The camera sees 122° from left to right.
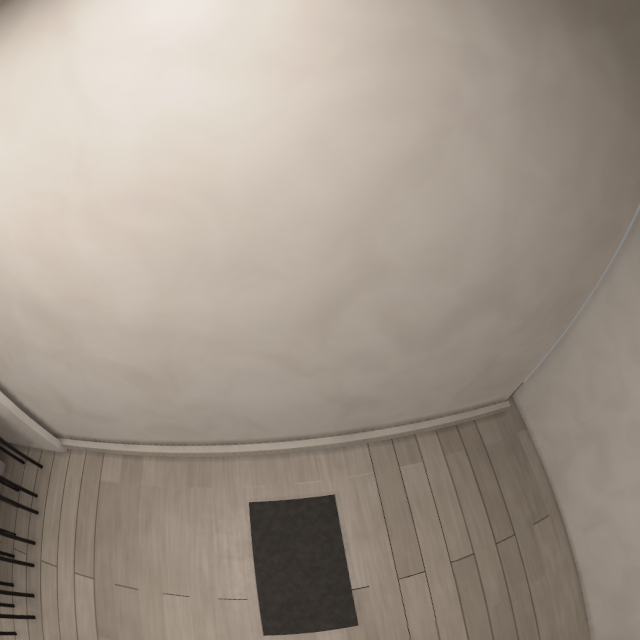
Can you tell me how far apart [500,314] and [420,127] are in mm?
975

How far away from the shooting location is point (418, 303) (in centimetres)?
111.2

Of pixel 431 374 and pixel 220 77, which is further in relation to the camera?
pixel 431 374

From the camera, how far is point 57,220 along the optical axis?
625mm

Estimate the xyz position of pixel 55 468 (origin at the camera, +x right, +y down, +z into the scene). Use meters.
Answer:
(-2.092, 1.175, 1.519)

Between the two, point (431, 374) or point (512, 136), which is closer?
point (512, 136)

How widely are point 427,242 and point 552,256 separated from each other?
0.675m

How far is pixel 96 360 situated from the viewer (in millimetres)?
1083

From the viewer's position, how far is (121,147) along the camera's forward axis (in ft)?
1.799

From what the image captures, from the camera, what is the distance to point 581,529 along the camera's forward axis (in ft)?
3.912

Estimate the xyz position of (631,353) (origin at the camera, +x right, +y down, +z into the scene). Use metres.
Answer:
(1.801, 0.194, 1.064)

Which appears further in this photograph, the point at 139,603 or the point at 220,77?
the point at 139,603

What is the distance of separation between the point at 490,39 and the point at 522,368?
1.933 m

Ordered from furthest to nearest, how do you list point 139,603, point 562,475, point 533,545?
point 562,475 → point 533,545 → point 139,603

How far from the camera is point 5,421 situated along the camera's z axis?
124.0 centimetres

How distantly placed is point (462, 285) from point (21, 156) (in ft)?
5.098

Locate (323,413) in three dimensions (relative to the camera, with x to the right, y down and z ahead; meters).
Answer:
(0.020, 0.533, 1.663)

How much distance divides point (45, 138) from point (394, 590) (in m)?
2.518

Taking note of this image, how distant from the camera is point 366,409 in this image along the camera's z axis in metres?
1.710

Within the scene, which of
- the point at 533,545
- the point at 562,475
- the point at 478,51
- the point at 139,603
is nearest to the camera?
the point at 478,51

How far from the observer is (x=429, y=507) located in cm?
162.3

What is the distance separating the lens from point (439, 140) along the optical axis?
663mm

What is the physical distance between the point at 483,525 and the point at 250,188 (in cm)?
228.8
